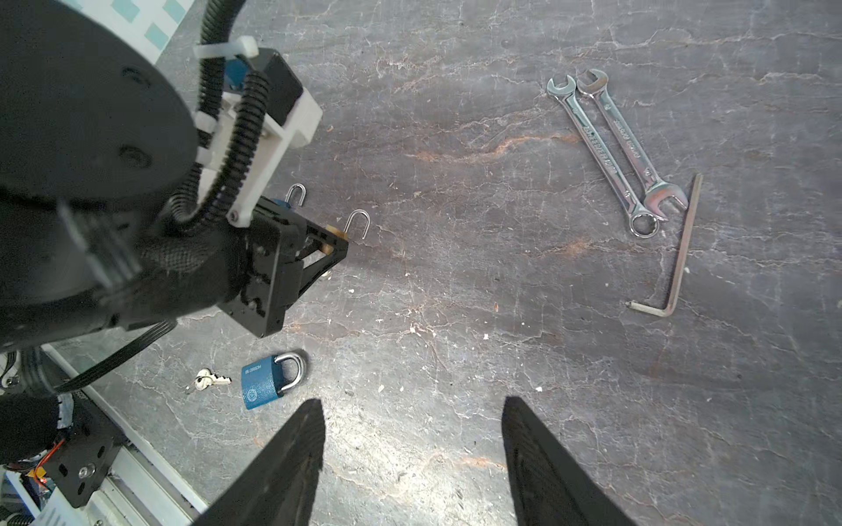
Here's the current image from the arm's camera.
How deep is the hex key at pixel (682, 256) relative to the fingertips, in the gripper's pointing direction?
Answer:
13.7 cm
You're trying to reach the hex key at pixel (682, 256). Move left or right?
Answer:
right
